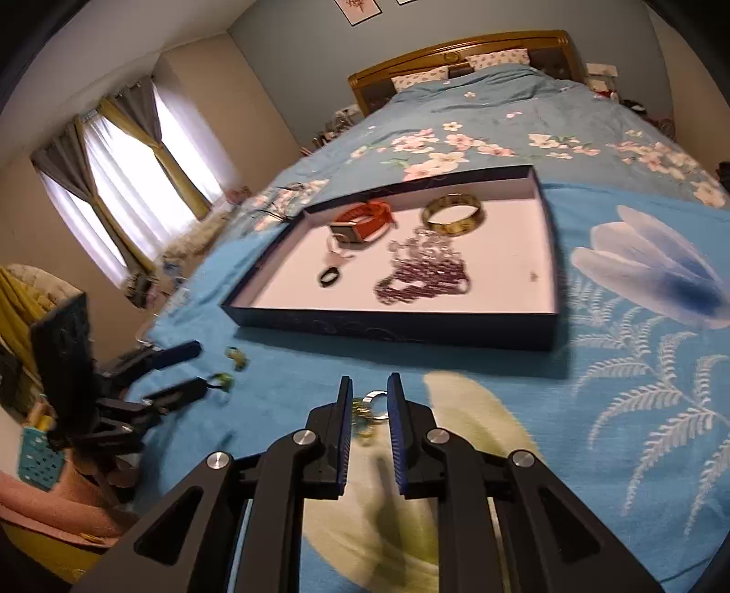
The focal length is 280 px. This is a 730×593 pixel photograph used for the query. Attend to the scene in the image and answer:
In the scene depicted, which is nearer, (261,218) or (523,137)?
(523,137)

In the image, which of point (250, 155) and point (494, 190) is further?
point (250, 155)

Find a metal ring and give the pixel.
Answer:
(367,403)

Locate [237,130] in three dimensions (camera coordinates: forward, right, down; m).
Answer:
(1.988, -1.210, -1.738)

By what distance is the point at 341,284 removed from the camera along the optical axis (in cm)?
25.4

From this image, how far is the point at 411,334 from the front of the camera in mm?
168

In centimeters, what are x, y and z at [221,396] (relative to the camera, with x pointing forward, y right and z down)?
(22.4, -13.3, 7.3)

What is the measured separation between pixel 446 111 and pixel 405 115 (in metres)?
0.285

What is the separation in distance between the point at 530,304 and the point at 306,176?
1145 millimetres

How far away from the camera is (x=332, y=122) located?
2.175 meters

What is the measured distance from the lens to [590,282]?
0.142 meters

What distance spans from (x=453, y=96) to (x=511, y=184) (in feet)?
4.975

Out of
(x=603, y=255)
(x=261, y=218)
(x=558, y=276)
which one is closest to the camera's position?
(x=558, y=276)

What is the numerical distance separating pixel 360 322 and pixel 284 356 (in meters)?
0.082

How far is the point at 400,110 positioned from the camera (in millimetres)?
1312

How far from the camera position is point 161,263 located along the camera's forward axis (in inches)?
71.44

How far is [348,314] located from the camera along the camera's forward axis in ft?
0.579

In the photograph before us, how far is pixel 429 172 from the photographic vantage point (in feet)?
1.591
